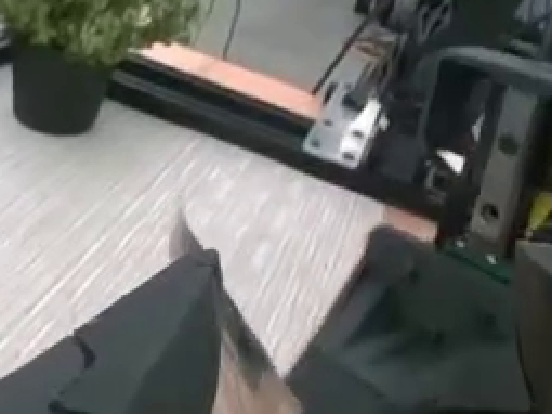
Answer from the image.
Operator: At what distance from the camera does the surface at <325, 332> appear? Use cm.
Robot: 18.4
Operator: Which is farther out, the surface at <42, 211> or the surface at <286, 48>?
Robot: surface at <286, 48>
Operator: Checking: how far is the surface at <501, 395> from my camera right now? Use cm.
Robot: 18.1
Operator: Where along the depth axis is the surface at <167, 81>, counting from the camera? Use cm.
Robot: 63.9
